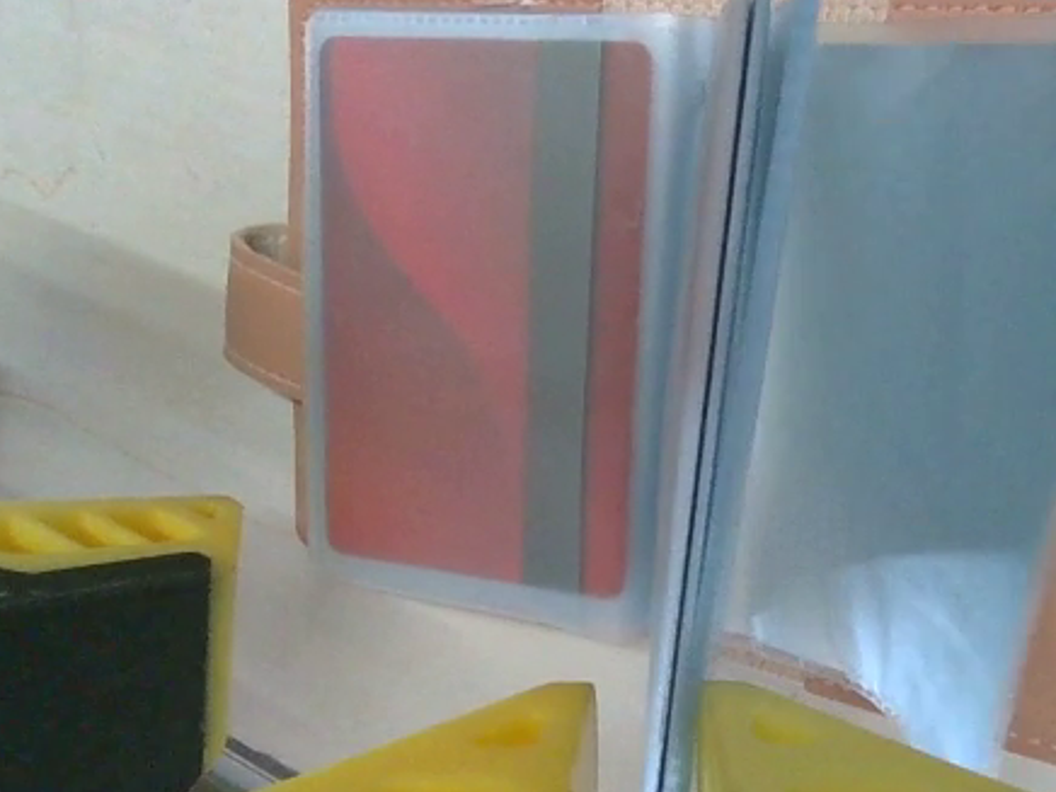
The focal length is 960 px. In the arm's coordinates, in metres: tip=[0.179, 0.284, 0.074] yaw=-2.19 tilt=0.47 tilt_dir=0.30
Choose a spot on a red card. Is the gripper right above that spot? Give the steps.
Red card: at (480, 318)
Going straight down, the gripper lands at: (782, 548)
Gap right in the image ≈ -0.047 m
Gap up in the image ≈ 0.034 m
Image right, in the arm's axes = (cos(yaw), sin(yaw)) = (cos(-2.19), sin(-2.19)) = (-0.580, -0.814)
Image up, in the arm's axes = (-sin(yaw), cos(yaw)) = (0.814, -0.580)
Move = gap right × image right + gap up × image up = -0.047 × (-0.580, -0.814) + 0.034 × (0.814, -0.580) = (0.055, 0.019) m
Target = tip + move = (0.179, 0.284) + (0.055, 0.019) = (0.234, 0.303) m
Length of the move = √(0.055² + 0.019²) = 0.058 m
Lined up (within 0.02 m)? 0.058 ≥ 0.02, so no
